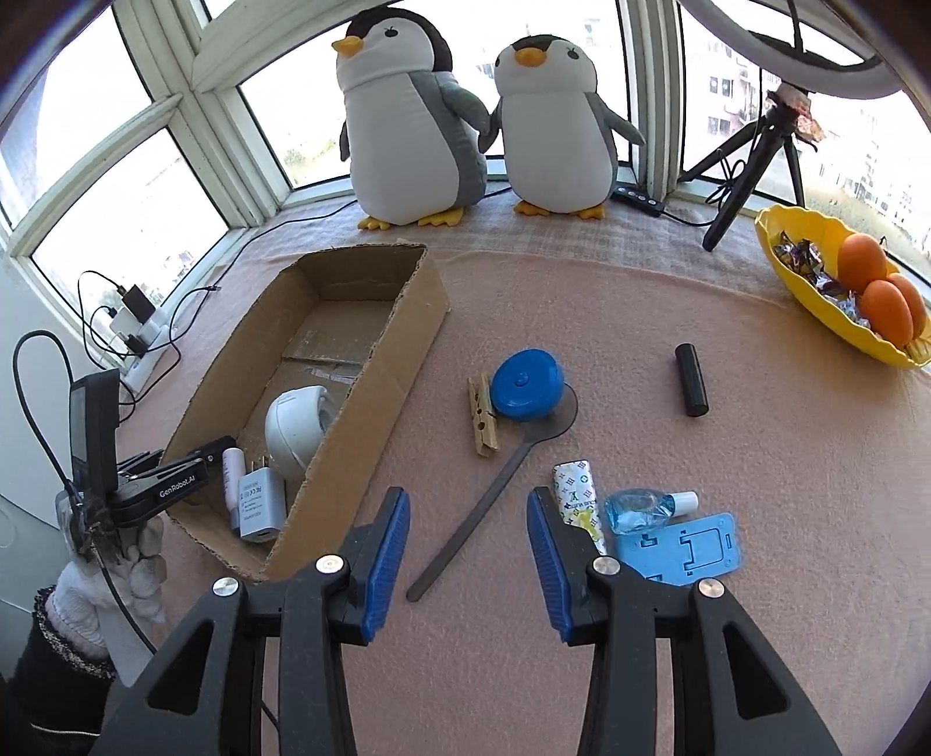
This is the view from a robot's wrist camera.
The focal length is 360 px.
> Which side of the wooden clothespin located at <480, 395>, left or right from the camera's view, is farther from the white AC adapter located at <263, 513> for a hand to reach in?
Right
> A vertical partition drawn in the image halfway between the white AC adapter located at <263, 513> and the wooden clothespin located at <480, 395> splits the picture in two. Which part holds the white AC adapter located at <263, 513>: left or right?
Left
